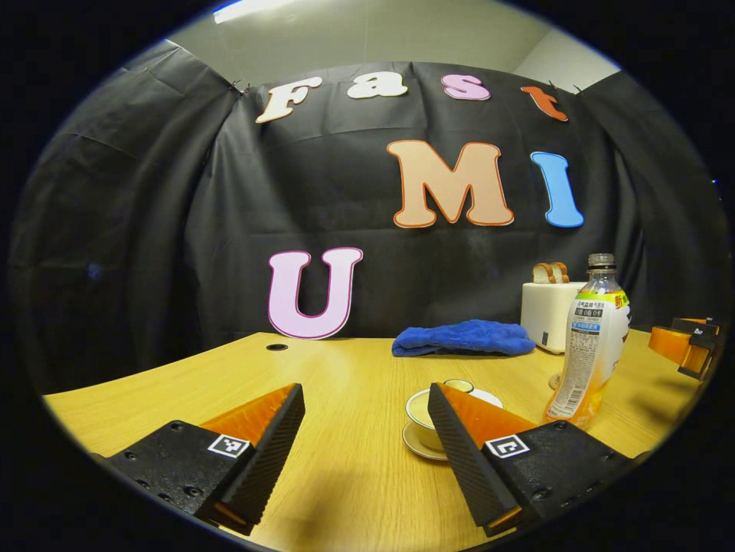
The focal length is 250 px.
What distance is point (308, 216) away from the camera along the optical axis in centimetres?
78.4

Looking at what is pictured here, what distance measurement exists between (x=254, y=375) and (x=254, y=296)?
45.5 centimetres

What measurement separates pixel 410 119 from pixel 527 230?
0.59m

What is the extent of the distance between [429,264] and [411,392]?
0.47m

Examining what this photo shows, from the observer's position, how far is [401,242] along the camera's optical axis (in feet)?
2.38

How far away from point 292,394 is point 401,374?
0.34 meters

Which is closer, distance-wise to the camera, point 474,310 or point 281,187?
point 474,310

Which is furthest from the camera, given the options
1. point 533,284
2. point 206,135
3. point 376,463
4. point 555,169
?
point 206,135

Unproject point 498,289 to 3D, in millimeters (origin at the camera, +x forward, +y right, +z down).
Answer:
(681, 403, 46)

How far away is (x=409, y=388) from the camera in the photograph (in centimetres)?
35.1

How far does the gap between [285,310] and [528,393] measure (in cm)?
68.7

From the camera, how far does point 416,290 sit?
736 mm

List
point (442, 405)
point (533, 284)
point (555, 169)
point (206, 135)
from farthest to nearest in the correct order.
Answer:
point (206, 135), point (555, 169), point (533, 284), point (442, 405)

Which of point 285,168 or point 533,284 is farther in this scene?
point 285,168

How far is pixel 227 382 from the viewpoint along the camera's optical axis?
32.4cm

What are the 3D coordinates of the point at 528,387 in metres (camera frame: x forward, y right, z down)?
(0.290, 0.256, 0.200)

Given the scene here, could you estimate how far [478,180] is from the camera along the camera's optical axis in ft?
2.14

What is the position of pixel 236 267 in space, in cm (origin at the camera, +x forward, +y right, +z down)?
(77.5, -46.1, -3.6)

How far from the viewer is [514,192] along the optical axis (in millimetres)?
646

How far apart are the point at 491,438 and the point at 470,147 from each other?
848 mm

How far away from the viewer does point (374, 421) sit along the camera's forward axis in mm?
251

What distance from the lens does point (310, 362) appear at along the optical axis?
480 mm

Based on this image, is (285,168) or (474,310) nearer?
(474,310)
